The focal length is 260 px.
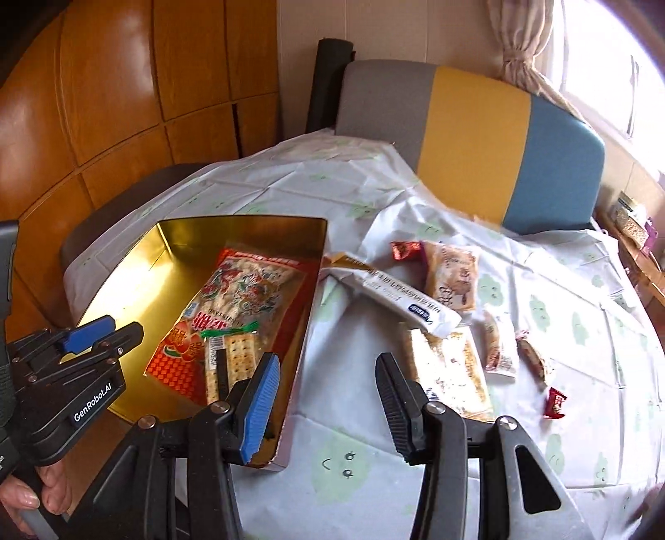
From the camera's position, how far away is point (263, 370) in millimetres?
97

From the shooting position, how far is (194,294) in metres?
0.29

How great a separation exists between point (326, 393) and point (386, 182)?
0.47 m

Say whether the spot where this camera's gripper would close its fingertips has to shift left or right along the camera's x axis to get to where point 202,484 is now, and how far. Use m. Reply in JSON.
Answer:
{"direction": "left", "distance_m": 0.031}

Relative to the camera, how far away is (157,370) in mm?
205

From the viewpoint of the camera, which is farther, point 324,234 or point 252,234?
point 252,234

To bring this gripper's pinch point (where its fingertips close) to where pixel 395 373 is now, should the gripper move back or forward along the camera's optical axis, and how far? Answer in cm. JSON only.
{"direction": "back", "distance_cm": 2.7}

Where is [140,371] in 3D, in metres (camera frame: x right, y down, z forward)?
(-0.201, 0.088, 0.213)

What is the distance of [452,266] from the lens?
260mm

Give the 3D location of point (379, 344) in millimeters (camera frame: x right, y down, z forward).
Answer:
(52, 53, 243)

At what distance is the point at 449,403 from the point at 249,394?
0.558 feet

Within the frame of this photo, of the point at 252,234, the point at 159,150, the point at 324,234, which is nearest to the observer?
the point at 324,234

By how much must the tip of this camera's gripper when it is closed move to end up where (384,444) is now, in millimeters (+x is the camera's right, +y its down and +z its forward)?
(46, 89, 48)

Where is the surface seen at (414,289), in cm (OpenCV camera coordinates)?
(9.5, -0.1, 26.5)

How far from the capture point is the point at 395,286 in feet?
0.89

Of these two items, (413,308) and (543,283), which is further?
(543,283)

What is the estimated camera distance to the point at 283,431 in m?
0.14

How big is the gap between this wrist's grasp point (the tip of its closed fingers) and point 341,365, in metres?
0.11

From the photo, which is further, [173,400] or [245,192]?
[245,192]

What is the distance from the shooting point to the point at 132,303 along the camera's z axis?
281 millimetres

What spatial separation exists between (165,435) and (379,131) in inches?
41.17

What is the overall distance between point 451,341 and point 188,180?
70.2cm

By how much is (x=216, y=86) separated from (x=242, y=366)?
1.21 meters

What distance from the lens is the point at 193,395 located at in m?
0.20

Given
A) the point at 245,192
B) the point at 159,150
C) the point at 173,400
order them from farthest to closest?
the point at 159,150 > the point at 245,192 > the point at 173,400

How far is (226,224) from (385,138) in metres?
0.79

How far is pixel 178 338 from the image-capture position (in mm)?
229
